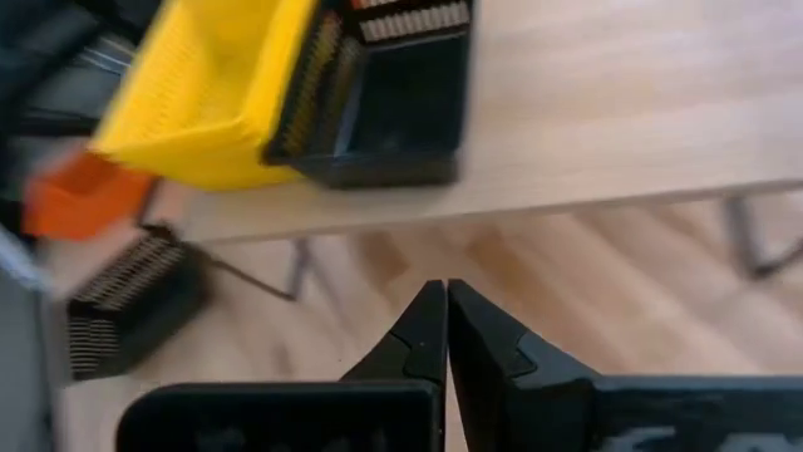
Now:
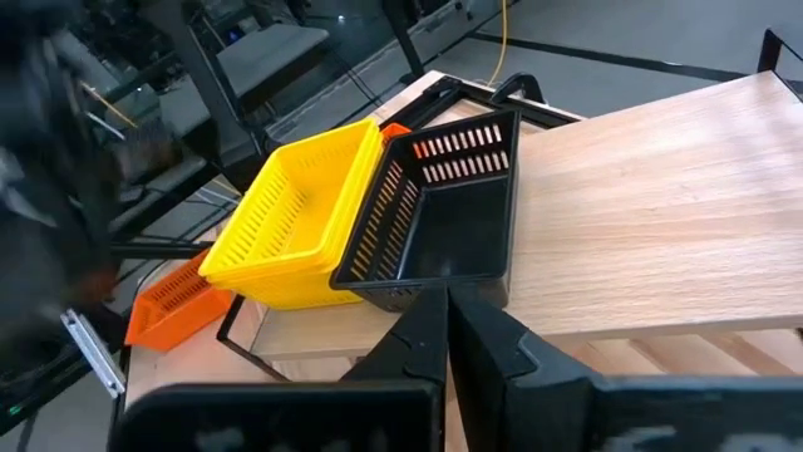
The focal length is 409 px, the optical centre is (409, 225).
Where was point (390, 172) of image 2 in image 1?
[322, 26]
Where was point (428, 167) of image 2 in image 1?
[367, 22]
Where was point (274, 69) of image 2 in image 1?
out of view
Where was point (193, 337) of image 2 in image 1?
[112, 224]
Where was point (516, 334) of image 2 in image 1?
on the gripper
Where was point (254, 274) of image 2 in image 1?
[168, 149]
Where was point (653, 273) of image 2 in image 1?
[615, 141]
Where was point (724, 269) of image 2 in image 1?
[686, 137]
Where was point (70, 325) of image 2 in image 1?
out of view
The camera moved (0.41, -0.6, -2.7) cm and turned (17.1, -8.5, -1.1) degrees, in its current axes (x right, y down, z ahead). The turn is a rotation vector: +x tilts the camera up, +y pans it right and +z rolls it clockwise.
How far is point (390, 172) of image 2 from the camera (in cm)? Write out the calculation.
Same point in image 1: (322, 26)
Lens distortion: small
Corrected for the turn = (322, 26) rotated by (-17.1, 8.5, 1.1) degrees = (392, 163)
Shift in y = 163 - 172 = -9 px, too small to triangulate
Depth by eye: about 33.3 cm
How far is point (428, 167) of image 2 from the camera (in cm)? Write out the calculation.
Same point in image 1: (367, 22)
Lens distortion: small
Corrected for the turn = (367, 22) rotated by (-17.1, 8.5, 1.1) degrees = (432, 158)
Shift in y = 158 - 167 = -9 px, too small to triangulate
Depth by eye: about 35.2 cm
